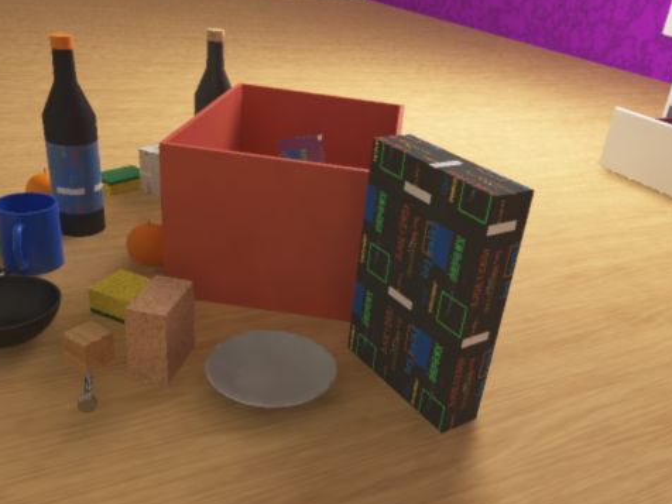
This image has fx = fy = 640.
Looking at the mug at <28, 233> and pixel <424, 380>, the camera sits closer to pixel <424, 380>.
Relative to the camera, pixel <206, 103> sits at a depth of 46.6 inches.
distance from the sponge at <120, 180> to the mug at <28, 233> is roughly 13.3 inches
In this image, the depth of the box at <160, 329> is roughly 27.7 inches.
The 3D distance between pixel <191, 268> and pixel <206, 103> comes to 16.2 inches.
